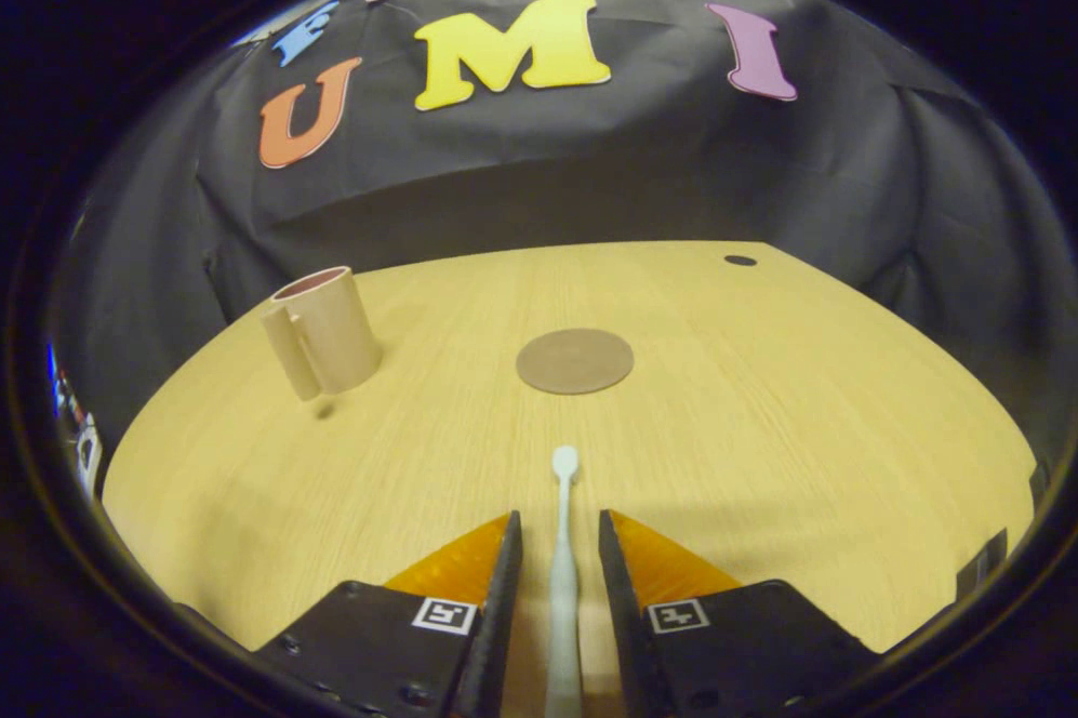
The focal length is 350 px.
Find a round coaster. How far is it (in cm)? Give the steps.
Location: (579, 359)
Endpoints: (516, 361), (633, 361)
Span in pixels = 633 − 516 = 117 px
Physical span ≈ 9.6 cm
Distance = focal length × physical span ÷ span in pixels = 350 × 9.6 ÷ 117 = 28.7 cm
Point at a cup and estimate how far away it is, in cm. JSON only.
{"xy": [324, 343], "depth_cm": 22.4}
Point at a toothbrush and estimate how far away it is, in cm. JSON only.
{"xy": [564, 605], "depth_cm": 10.7}
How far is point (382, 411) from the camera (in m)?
0.235
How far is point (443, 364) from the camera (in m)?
0.290
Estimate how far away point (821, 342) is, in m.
0.279
